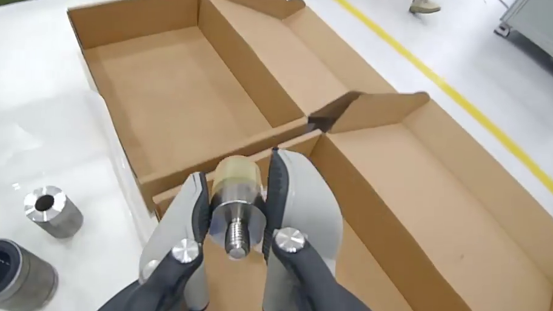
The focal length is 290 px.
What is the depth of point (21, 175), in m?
0.331
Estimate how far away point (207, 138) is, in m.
0.398
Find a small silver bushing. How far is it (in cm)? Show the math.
Position in the image: (51, 212)
Edges: (33, 190), (72, 236)
Size in the image = √((72 - 33)² + (236 - 190)²) = 60 px
Real size ≈ 6.1 cm
Distance = focal length · real size / size in the image = 290 · 6.1 / 60 = 29.5 cm
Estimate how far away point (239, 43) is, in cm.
43.1
